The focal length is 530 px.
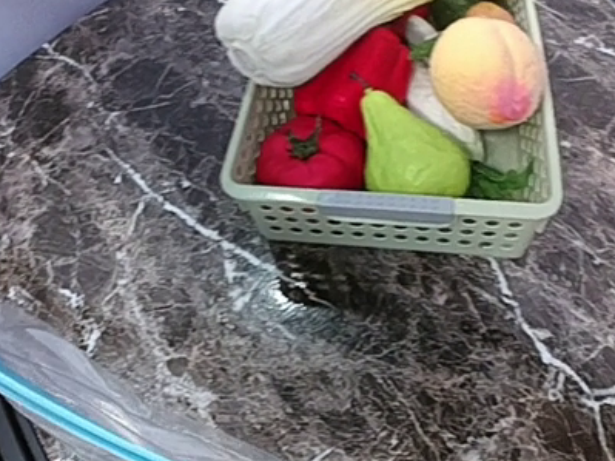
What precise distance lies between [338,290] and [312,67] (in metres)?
0.15

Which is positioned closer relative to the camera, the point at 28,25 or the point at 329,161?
the point at 329,161

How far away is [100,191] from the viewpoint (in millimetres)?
457

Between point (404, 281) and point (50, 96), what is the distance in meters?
0.45

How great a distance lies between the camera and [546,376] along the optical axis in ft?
1.03

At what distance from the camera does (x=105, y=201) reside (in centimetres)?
45.1

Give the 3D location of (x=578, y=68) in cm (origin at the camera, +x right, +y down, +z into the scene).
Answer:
(25.4, -15.6, 43.9)

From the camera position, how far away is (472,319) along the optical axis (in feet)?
1.12

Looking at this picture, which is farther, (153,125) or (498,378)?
(153,125)

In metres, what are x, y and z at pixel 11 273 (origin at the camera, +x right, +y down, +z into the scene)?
(-0.271, 0.035, 0.431)

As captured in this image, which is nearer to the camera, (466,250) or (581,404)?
(581,404)

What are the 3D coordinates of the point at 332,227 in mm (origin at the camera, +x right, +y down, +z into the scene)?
(17, -2, 360)

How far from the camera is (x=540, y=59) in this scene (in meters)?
0.31

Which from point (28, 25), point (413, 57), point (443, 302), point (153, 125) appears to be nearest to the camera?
point (443, 302)

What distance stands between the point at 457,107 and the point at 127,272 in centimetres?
27.9

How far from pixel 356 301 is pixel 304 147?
0.11 m

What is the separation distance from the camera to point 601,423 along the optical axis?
0.957 ft

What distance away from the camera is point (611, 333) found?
31.9 centimetres

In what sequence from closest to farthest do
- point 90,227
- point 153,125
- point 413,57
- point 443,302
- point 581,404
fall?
1. point 581,404
2. point 443,302
3. point 413,57
4. point 90,227
5. point 153,125

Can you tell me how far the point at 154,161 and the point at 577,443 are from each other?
407 millimetres

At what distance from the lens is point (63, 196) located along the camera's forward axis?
1.524 ft

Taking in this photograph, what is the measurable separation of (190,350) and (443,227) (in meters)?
0.20

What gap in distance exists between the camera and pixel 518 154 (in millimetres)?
382
